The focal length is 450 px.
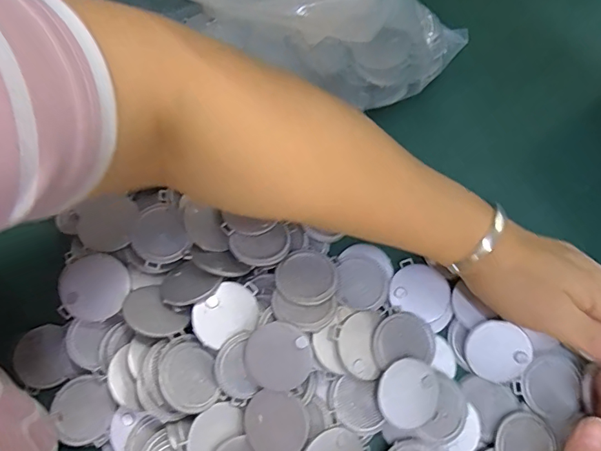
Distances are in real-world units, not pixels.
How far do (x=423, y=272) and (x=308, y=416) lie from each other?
12.3 cm

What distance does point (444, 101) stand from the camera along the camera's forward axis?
1.128 ft

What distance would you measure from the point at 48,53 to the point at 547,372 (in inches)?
12.75

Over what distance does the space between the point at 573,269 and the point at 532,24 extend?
0.236m

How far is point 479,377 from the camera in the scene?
300 millimetres

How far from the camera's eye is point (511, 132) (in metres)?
0.349

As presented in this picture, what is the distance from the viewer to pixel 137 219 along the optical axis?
0.987 feet

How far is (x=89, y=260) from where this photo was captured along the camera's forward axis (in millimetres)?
284

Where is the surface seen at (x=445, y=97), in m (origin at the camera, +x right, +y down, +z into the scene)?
(0.111, -0.097, 0.345)

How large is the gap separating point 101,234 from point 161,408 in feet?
0.387

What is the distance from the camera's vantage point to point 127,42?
0.586 ft

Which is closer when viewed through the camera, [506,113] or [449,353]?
[449,353]

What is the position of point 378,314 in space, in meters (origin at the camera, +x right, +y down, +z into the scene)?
(0.051, 0.058, 0.295)

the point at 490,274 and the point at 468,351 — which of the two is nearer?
the point at 490,274

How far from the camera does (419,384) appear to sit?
27.9cm

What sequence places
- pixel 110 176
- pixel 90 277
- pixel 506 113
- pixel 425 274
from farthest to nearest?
pixel 506 113, pixel 425 274, pixel 90 277, pixel 110 176

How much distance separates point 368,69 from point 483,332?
202 mm

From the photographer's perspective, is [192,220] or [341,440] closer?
[341,440]

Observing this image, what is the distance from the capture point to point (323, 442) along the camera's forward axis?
0.855 feet

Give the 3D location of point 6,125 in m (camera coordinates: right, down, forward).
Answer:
(-0.094, -0.032, 0.145)

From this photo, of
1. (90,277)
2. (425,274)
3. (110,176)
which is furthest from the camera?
(425,274)

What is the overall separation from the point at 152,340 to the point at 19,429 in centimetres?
7.8

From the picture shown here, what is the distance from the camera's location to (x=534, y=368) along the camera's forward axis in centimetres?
29.7
